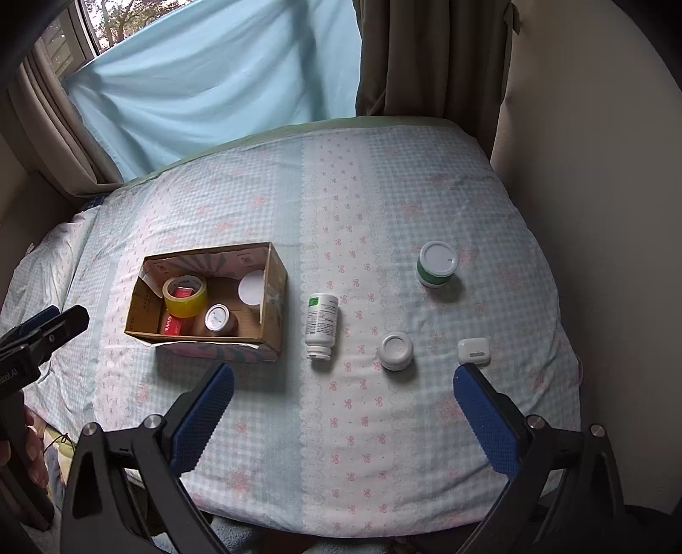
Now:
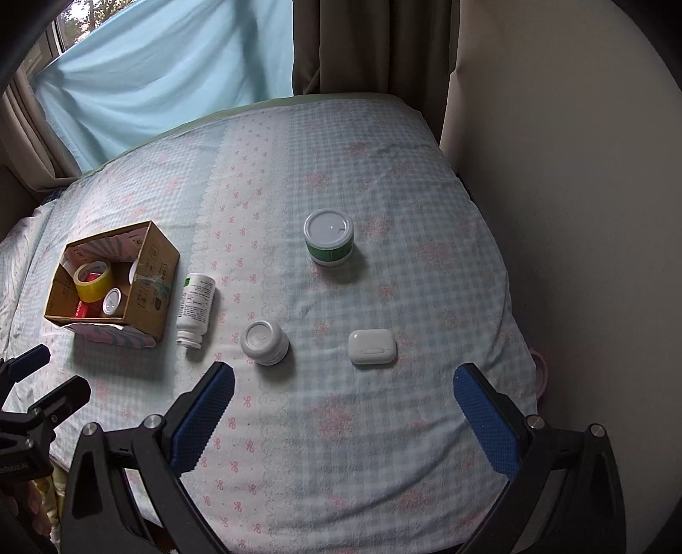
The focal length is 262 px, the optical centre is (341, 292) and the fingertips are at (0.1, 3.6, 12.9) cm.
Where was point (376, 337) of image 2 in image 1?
[478, 344]
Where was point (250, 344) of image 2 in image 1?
[389, 355]
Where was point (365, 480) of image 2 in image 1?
[471, 453]
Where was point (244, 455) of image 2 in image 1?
[376, 447]
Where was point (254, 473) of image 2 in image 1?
[385, 461]
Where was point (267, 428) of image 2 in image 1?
[397, 421]
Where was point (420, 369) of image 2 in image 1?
[506, 366]
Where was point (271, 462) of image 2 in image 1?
[400, 449]
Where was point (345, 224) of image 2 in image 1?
[452, 255]
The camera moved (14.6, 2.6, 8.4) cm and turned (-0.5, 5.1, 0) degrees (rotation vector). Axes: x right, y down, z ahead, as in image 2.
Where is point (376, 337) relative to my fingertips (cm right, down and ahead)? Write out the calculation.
Same point in image 1: (478, 344)
Lens distortion: too large to triangulate
Estimated depth ≈ 31.6 cm
Right of the camera ≈ 4.3 cm
Down from the camera ≈ 5.6 cm
From the fingertips = (right, down, depth) - fingertips = (4.3, 5.6, 31.6) - (0.1, 3.6, 12.9) = (4.2, 2.0, 18.7) cm
Would closing now pinch that exact spot? no
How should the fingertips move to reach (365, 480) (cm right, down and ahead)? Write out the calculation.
Same point in image 1: (471, 453)
Lens distortion: too large to triangulate
Estimated depth ≈ 25.0 cm
Right of the camera ≈ 2.9 cm
Down from the camera ≈ 22.3 cm
From the fingertips = (right, down, depth) - fingertips = (2.9, 22.3, 25.0) - (0.1, 3.6, 12.9) = (2.8, 18.7, 12.1) cm
Would closing now pinch that exact spot? no
